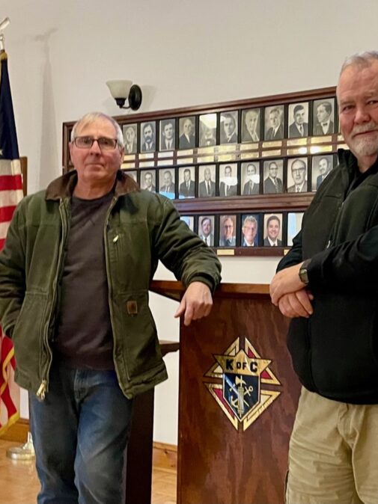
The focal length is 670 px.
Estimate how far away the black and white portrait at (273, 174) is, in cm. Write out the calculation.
Edges: (273, 160), (273, 194)
True size ~ 16.5 cm
Size in the image = 194 - 160 = 34 px
Distance = focal length * true size / size in the image = 670 * 16.5 / 34 = 325.1 cm
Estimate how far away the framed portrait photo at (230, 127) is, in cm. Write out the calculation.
Edges: (228, 111), (228, 143)
True size ~ 16.1 cm
Size in the image = 143 - 111 = 32 px
Distance = focal length * true size / size in the image = 670 * 16.1 / 32 = 337.1 cm
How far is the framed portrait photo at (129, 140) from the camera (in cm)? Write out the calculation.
Edges: (129, 124), (131, 154)
True size ~ 16.7 cm
Size in the image = sqrt((131 - 129)**2 + (154 - 124)**2) = 30 px
Distance = focal length * true size / size in the image = 670 * 16.7 / 30 = 373.0 cm
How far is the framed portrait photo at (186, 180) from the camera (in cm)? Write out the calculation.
Edges: (186, 166), (186, 198)
True size ~ 16.6 cm
Size in the image = 198 - 166 = 32 px
Distance = focal length * true size / size in the image = 670 * 16.6 / 32 = 347.6 cm
